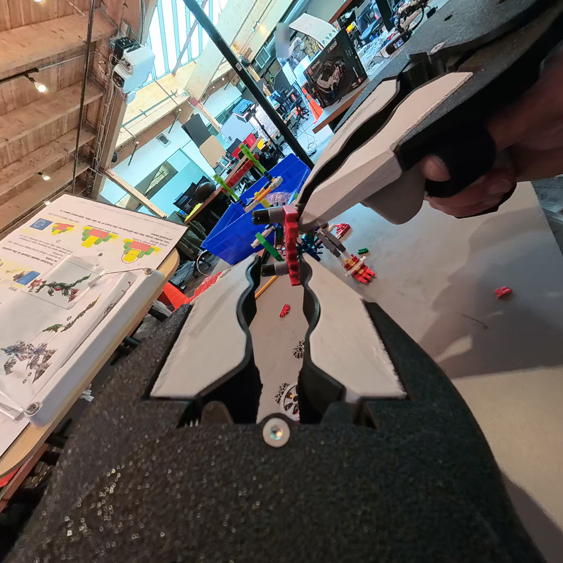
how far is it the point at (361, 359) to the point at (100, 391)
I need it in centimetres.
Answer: 7.4cm
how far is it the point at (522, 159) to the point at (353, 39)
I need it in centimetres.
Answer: 306.3cm
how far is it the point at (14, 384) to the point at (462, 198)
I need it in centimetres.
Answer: 47.1cm
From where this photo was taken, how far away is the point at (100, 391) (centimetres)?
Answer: 6.3cm
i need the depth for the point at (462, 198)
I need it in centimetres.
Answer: 15.9cm
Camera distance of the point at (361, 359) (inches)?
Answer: 2.8in
